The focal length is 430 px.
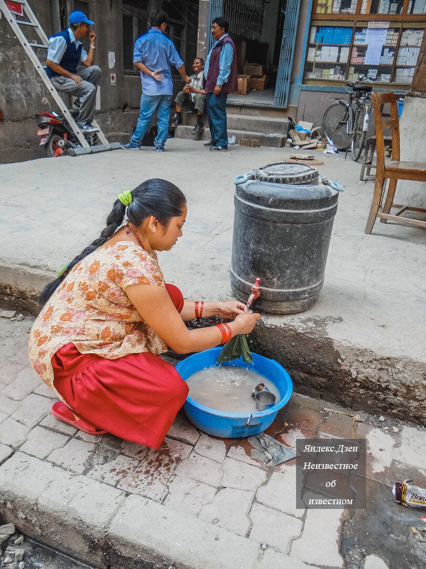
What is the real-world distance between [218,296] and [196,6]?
521 inches

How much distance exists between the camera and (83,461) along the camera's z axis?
1.89 m

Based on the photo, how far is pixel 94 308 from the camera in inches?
74.4

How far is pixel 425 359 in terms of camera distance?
7.04 ft

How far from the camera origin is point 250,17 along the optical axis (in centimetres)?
1121

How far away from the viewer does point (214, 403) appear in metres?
2.19

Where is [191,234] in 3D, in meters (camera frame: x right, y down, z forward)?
(-0.18, -0.42, 3.62)

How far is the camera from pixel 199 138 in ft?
29.8

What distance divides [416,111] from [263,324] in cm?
314

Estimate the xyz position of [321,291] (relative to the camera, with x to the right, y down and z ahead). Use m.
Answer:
(0.69, 0.04, 2.71)

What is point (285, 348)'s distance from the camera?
2416 millimetres

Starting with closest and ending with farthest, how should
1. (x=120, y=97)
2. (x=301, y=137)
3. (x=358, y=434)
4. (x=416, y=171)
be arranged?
(x=358, y=434)
(x=416, y=171)
(x=301, y=137)
(x=120, y=97)

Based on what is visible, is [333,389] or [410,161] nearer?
[333,389]

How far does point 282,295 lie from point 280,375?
44cm

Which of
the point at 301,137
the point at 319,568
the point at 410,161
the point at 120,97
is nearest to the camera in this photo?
the point at 319,568

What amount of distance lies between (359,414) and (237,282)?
3.25ft

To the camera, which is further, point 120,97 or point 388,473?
point 120,97

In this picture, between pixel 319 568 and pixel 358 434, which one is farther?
pixel 358 434

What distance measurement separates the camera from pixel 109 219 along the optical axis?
6.23 feet

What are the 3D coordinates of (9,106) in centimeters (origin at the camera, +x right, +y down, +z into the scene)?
(-374, -327, 786)

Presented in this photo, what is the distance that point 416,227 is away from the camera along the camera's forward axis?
4.14 meters

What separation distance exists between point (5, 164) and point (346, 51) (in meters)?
6.78

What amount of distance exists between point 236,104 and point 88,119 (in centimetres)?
361
